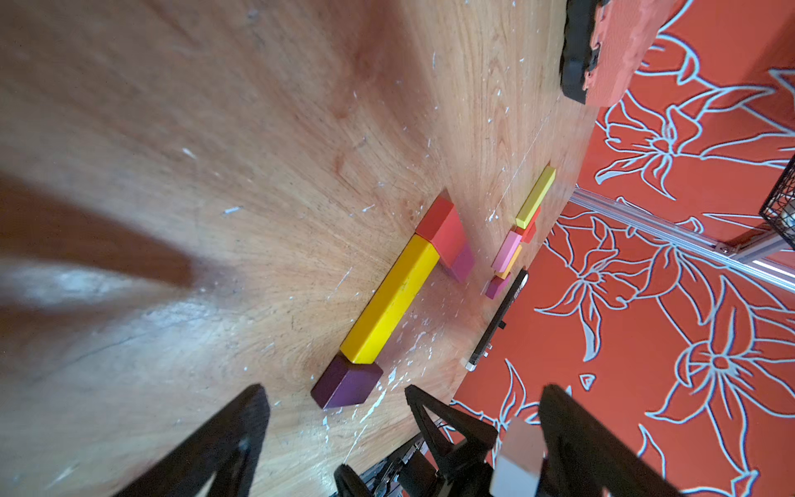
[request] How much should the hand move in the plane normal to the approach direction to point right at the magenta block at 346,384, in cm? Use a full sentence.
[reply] The in-plane displacement from the gripper axis to the magenta block at 346,384 amounts to 3.7 cm left and 7.6 cm down.
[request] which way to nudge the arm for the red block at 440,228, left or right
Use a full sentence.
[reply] To bring the tool in line with the red block at 440,228, nudge it right.
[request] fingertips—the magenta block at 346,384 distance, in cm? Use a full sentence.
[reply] Right now, the magenta block at 346,384 is 10.6 cm from the gripper tips.
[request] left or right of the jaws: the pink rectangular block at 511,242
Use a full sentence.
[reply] For alignment with the pink rectangular block at 511,242, the direction of travel is right.
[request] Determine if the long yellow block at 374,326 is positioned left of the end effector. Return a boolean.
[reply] true
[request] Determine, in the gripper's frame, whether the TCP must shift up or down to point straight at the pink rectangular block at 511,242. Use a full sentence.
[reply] In the gripper's own frame, pointing straight at the pink rectangular block at 511,242 requires the gripper to move down.
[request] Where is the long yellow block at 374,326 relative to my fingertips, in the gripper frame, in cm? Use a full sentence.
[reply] In the end effector's frame, the offset from the fingertips to the long yellow block at 374,326 is 1.8 cm left, 4.4 cm down and 7.9 cm forward.
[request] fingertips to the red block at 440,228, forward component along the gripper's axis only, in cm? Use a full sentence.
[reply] Looking down the gripper's axis, the fingertips are behind the red block at 440,228 by 11.2 cm.
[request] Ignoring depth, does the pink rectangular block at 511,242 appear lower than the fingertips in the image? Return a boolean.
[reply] False.
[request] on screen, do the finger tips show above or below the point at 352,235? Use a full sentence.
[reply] The finger tips appear below the point at 352,235 in the photo.
